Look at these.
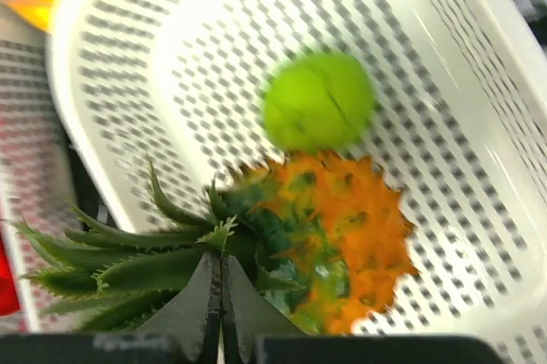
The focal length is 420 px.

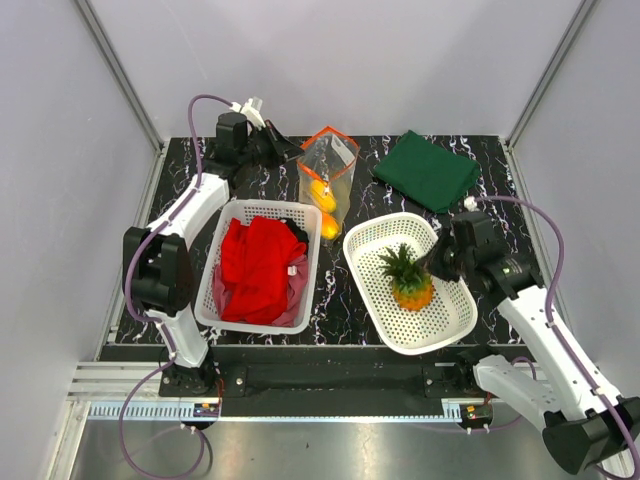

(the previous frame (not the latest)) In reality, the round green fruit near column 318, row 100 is 0.07 m wide.
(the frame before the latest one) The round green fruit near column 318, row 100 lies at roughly 0.23 m from the camera.
